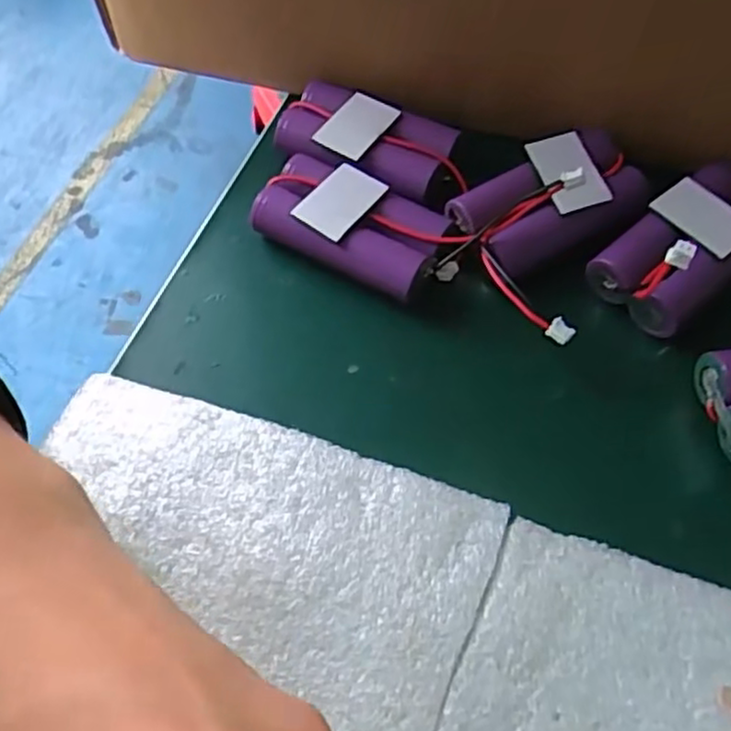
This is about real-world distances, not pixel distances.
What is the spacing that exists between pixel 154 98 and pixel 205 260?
1.214 m

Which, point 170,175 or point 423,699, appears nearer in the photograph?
point 423,699

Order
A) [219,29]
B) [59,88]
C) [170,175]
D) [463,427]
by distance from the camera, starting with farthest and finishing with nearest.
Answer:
[59,88], [170,175], [219,29], [463,427]

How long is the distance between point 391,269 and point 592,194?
75 mm

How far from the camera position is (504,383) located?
23.8cm

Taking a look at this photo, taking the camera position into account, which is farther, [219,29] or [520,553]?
[219,29]

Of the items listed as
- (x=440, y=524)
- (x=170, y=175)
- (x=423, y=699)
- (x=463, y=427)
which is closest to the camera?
(x=423, y=699)

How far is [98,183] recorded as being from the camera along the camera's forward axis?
1.266 metres

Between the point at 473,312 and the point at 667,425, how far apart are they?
7.3 centimetres

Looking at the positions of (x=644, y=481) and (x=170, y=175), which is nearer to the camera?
(x=644, y=481)

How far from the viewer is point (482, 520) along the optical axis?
0.672 feet

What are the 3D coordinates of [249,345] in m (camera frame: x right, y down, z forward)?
(-0.039, -0.007, 0.246)

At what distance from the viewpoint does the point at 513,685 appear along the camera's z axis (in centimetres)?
18.2

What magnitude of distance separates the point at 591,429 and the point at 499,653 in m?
0.079

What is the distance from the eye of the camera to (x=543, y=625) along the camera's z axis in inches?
7.42

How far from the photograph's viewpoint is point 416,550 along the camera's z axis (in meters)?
0.199

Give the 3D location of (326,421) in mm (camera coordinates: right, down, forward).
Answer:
(-12, 17, 223)

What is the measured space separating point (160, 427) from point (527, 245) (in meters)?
0.135

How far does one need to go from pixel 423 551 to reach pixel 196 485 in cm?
6.8

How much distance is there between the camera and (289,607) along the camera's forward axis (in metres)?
0.191

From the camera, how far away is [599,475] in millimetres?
221

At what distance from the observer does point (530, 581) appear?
19.5cm

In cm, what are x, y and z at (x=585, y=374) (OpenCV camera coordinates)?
(7.2, 0.3, 24.1)
